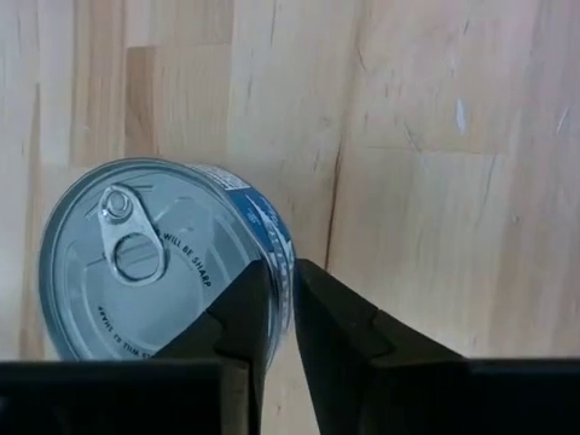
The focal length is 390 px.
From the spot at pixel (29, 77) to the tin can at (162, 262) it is 11.2 cm.
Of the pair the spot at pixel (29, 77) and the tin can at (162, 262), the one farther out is the spot at pixel (29, 77).
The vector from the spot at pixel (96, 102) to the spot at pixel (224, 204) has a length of 8.3 cm.
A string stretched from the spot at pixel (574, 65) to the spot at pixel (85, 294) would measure 15.9 cm.
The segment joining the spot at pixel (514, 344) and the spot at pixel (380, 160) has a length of 6.9 cm.
